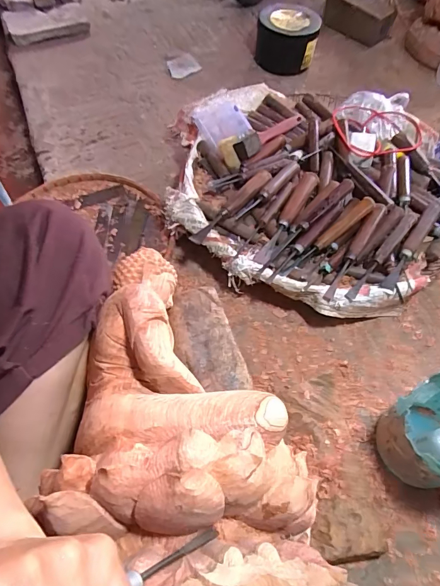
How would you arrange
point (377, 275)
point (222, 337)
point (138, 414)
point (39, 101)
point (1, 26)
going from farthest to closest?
point (1, 26)
point (39, 101)
point (377, 275)
point (222, 337)
point (138, 414)

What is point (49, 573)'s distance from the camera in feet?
0.423

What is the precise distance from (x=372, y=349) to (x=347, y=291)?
3.98 inches

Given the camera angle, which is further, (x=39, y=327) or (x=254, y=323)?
(x=254, y=323)

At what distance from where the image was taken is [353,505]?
388 mm

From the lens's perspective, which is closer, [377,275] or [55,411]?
[55,411]

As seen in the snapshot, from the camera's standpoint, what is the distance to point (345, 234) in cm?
55.9

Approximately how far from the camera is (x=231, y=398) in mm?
290

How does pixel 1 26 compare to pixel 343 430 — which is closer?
pixel 343 430

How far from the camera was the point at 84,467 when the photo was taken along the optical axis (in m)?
0.244

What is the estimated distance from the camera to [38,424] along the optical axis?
33.0cm

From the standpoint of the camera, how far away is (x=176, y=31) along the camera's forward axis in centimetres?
106.2

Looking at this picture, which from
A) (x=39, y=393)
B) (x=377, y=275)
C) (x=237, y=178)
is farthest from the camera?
(x=237, y=178)

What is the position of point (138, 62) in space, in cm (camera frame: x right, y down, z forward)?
(-20.4, -58.2, 99.4)

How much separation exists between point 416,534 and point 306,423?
0.569 feet

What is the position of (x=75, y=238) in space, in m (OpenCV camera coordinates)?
(-0.136, -0.050, 0.358)

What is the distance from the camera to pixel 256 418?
27.8 centimetres

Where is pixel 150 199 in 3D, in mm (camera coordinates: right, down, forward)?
(-126, -170, 700)

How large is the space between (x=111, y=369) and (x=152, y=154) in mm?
583

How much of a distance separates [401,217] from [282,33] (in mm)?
606

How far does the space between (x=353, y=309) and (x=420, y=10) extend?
3.484ft

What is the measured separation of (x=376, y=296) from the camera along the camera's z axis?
50.4 cm

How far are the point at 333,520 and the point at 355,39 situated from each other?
1.201m
